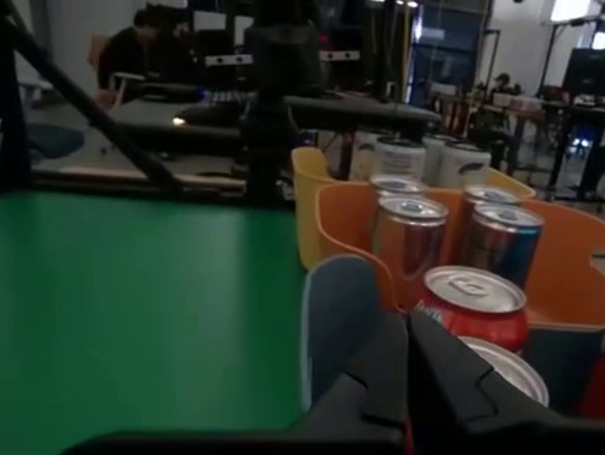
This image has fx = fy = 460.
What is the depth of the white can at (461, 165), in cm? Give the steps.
True span ≈ 5.2 cm
Edge pixels: (443, 163), (487, 170)
Span in the image = √((487 - 443)² + (170 - 163)²) = 45 px
Distance = focal length × true span / span in the image = 460 × 5.2 / 45 = 53.2 cm
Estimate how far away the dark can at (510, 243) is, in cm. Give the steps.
True span ≈ 5.5 cm
Edge pixels: (466, 227), (535, 253)
Span in the image = √((535 - 466)² + (253 - 227)²) = 74 px
Distance = focal length × true span / span in the image = 460 × 5.5 / 74 = 34.2 cm
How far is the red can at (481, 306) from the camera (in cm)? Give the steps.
True span ≈ 5.4 cm
Edge pixels: (426, 290), (526, 319)
Span in the image = √((526 - 426)² + (319 - 290)²) = 104 px
Distance = focal length × true span / span in the image = 460 × 5.4 / 104 = 23.9 cm
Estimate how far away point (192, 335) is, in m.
0.372
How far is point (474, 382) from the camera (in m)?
0.069
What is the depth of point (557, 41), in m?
5.109
